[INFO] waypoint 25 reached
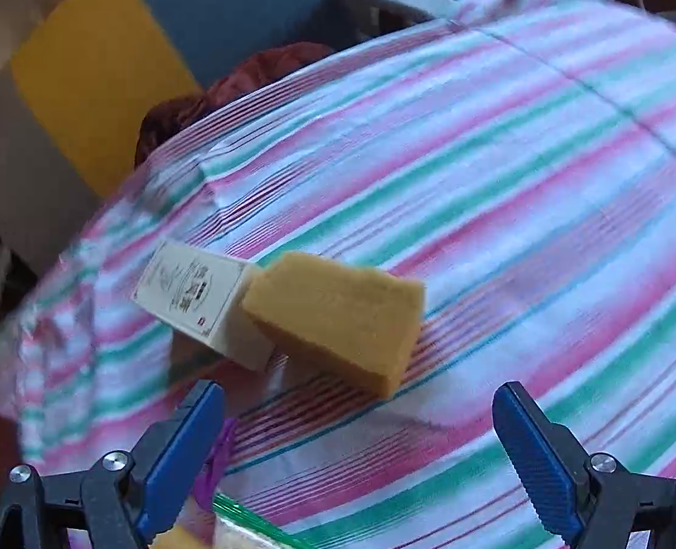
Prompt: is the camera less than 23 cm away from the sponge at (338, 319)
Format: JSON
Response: {"result": true}

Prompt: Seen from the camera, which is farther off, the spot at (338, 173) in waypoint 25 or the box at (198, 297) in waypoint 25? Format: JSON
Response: {"result": "spot at (338, 173) in waypoint 25"}

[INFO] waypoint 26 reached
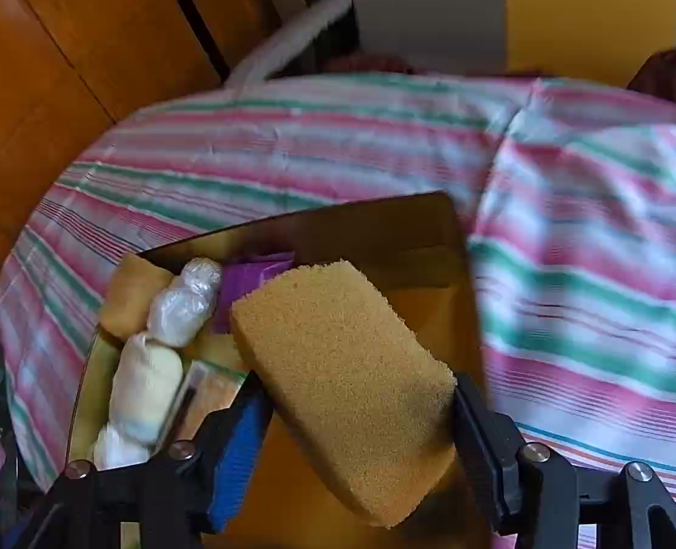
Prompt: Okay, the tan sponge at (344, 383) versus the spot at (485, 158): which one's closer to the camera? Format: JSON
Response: {"result": "tan sponge at (344, 383)"}

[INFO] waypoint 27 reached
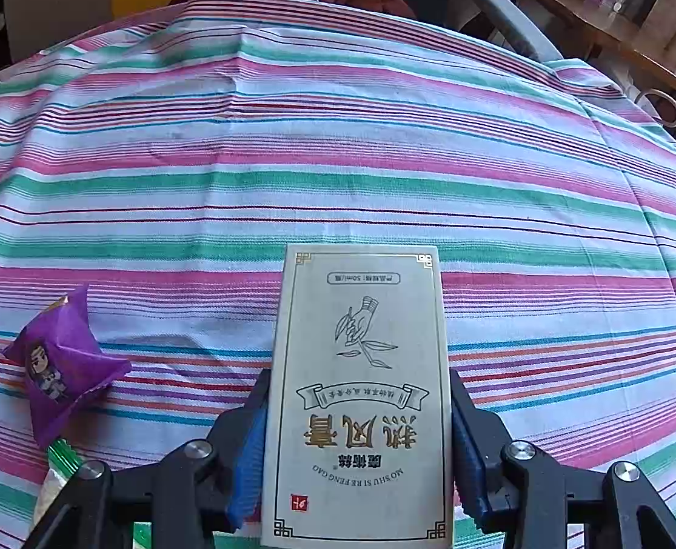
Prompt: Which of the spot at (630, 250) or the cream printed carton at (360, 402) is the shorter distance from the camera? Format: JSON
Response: {"result": "cream printed carton at (360, 402)"}

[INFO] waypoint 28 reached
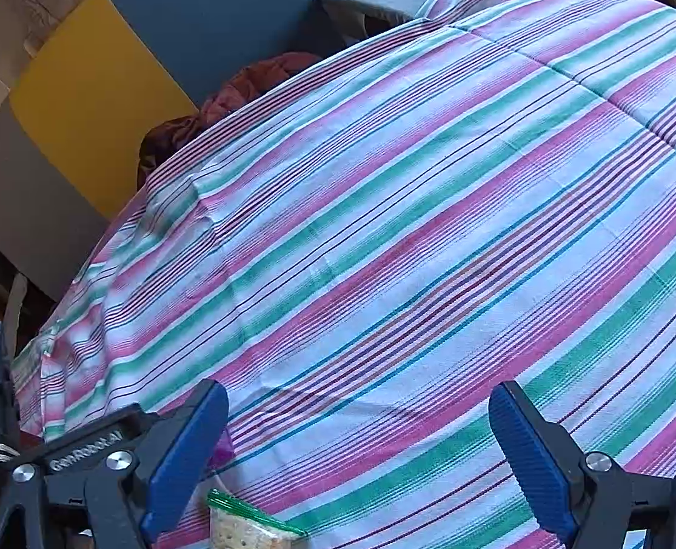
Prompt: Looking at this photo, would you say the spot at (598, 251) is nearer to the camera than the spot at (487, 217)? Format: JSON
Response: {"result": true}

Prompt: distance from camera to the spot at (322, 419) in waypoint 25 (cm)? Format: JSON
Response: {"result_cm": 19.0}

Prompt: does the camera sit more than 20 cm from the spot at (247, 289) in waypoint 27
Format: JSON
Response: {"result": false}

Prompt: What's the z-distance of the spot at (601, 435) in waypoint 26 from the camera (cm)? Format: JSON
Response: {"result_cm": 15.2}

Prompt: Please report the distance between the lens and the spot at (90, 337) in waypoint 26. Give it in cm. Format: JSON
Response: {"result_cm": 32.9}

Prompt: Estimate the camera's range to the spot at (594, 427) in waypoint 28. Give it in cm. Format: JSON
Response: {"result_cm": 12.9}

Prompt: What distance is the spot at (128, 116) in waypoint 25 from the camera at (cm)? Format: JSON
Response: {"result_cm": 71.1}

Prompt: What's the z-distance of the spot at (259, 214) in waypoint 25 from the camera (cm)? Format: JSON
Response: {"result_cm": 29.2}

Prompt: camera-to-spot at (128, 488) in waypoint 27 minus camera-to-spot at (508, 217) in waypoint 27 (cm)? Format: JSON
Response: {"result_cm": -13.9}

